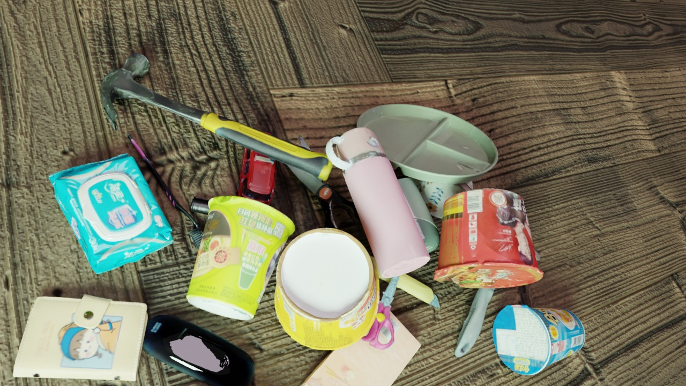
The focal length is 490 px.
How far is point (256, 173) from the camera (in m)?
0.668
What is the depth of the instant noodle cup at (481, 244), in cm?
66.4
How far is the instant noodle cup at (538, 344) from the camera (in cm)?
73.2
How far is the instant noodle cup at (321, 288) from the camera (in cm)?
59.0
